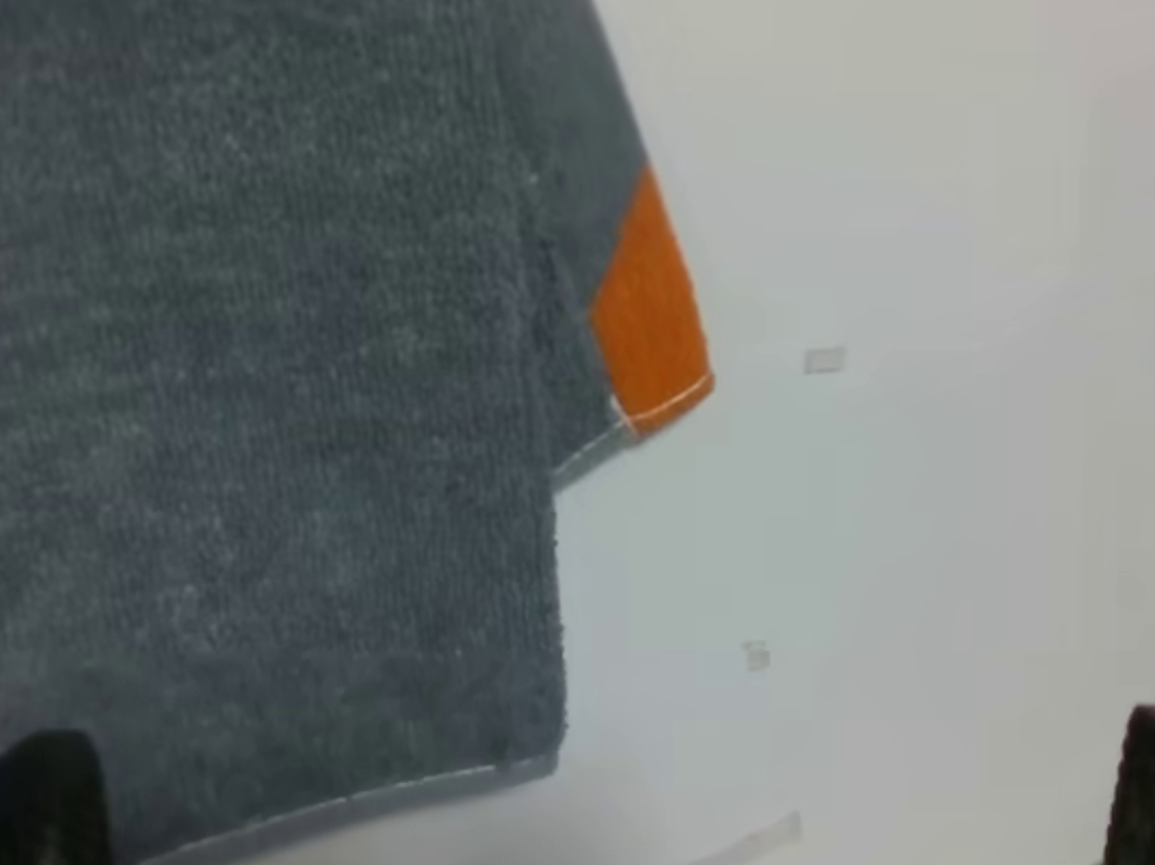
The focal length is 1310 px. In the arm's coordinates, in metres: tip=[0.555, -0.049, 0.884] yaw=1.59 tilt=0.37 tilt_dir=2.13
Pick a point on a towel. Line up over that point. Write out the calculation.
Towel: pixel (219, 392)
Where the gripper would land: (329, 493)
Offset right in the picture ~ -0.019 m
Offset up in the picture ~ 0.020 m
Picture right, in the arm's axes = (cos(yaw), sin(yaw)) = (cos(1.59), sin(1.59)) = (-0.019, 1.000)
Picture up, in the arm's axes = (-sin(yaw), cos(yaw)) = (-1.000, -0.019)
Move = offset right * picture right + offset up * picture up = -0.019 * (-0.019, 1.000) + 0.020 * (-1.000, -0.019) = (-0.020, -0.019) m
New position = tip + move = (0.555, -0.049) + (-0.020, -0.019) = (0.535, -0.068) m
Distance to move = sqrt((-0.020)**2 + (-0.019)**2) = 0.028 m
Lined up to begin with (within 0.02 m)? 0.028 >= 0.02, so no
